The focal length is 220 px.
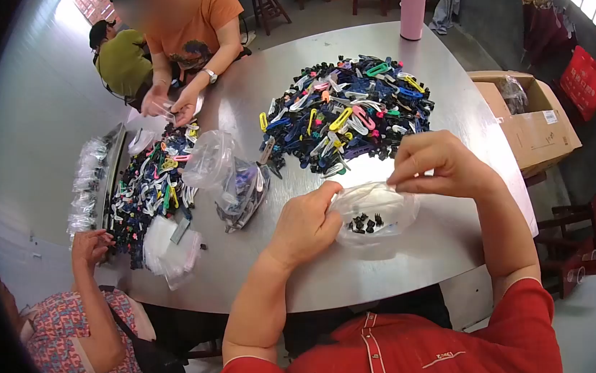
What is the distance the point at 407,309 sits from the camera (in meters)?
0.46

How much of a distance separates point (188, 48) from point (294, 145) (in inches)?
22.92

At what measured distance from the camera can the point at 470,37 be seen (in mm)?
1202

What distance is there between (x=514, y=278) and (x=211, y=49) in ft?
3.20

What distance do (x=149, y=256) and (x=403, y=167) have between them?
1.838 feet

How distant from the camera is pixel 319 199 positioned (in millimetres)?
284

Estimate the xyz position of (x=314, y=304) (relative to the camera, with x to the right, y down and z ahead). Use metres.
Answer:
(0.027, 0.230, 0.389)

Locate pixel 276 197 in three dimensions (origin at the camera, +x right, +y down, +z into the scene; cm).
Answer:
(-4.0, 2.0, 42.2)

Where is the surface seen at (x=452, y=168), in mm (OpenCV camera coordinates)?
(157, -18, 187)

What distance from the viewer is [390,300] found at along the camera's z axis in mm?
475

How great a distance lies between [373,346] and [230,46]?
0.82 m

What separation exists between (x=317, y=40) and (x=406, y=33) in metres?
0.26

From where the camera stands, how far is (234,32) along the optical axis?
56.6 cm

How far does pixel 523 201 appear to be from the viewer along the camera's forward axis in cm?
27.2

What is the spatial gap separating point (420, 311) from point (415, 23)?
76.9cm

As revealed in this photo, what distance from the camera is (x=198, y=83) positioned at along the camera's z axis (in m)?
0.52

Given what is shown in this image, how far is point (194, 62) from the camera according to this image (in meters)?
0.69

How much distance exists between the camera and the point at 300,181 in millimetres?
416
